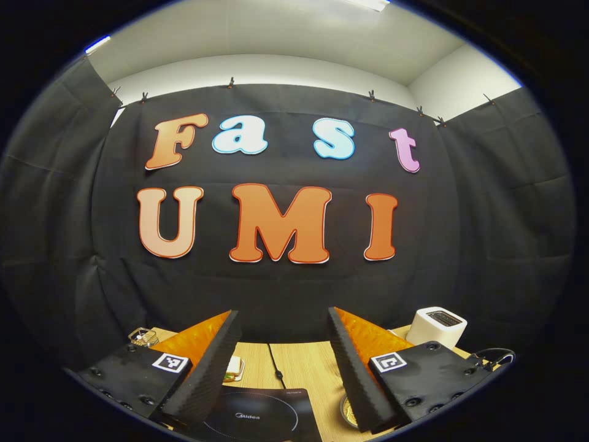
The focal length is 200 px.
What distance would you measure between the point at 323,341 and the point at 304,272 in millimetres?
348

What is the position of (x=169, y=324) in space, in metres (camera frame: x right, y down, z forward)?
(-0.502, 0.487, 0.566)

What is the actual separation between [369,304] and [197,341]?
0.720 meters

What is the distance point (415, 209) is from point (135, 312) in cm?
131.8

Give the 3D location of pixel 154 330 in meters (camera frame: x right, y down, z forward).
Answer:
(-0.510, 0.469, 0.469)

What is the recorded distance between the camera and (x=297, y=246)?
0.626 metres

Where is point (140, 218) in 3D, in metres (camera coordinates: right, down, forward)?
(-0.587, -0.014, 0.571)

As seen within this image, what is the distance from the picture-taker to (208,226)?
60.6 cm

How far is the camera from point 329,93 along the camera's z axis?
86.6 cm

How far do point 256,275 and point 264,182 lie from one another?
366 millimetres

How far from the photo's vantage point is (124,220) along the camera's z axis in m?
0.559

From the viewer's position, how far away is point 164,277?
1.850 feet

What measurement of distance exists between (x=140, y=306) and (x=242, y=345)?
47.8cm

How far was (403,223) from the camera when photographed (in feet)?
2.321

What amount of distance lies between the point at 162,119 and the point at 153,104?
281 millimetres

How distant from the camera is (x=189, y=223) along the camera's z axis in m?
0.595

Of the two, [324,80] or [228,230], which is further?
[324,80]

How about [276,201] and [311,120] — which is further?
[311,120]

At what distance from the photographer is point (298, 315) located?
0.613 m

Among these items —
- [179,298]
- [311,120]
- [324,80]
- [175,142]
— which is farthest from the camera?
[324,80]

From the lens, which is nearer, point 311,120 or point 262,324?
point 262,324

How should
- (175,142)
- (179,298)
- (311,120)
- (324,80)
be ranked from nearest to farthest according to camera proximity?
(179,298)
(175,142)
(311,120)
(324,80)

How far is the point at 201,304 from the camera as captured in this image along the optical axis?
1.887ft
